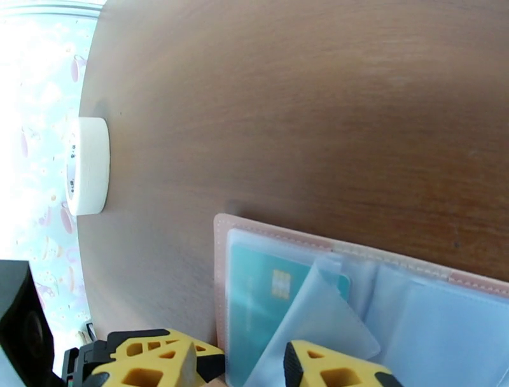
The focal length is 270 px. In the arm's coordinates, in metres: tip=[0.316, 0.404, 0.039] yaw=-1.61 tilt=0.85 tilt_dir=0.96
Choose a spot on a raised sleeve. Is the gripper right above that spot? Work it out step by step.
Raised sleeve: pixel (318, 311)
Where the gripper would land: (291, 323)
Error right in the image ≈ 0.012 m
Error up in the image ≈ 0.008 m
Image right, in the arm's axes = (cos(yaw), sin(yaw)) = (cos(-1.61), sin(-1.61)) = (-0.039, -0.999)
Image up, in the arm's axes = (-sin(yaw), cos(yaw)) = (0.999, -0.039)
Move = error right * image right + error up * image up = 0.012 * (-0.039, -0.999) + 0.008 * (0.999, -0.039) = (0.008, -0.012) m
Target = tip + move = (0.316, 0.404) + (0.008, -0.012) = (0.324, 0.392) m
Distance to move = sqrt(0.008^2 + (-0.012)^2) = 0.014 m
Lined up (within 0.02 m)? 0.014 < 0.02, so yes
